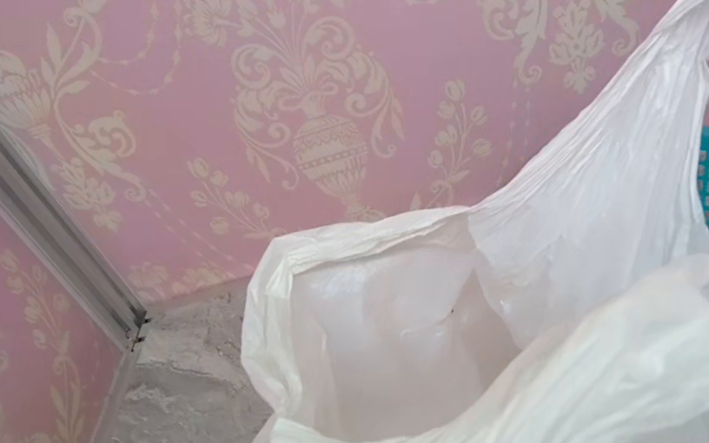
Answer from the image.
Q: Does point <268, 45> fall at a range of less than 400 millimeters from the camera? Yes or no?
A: No
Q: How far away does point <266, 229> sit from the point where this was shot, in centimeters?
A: Depth: 73.3 centimeters.
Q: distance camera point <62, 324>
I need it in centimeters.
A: That's 71.5 centimeters.
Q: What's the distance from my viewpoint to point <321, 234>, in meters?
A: I'd say 0.227 meters.
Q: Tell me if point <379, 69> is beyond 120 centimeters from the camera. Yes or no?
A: No
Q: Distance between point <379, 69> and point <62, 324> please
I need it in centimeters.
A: I get 44.8 centimeters.
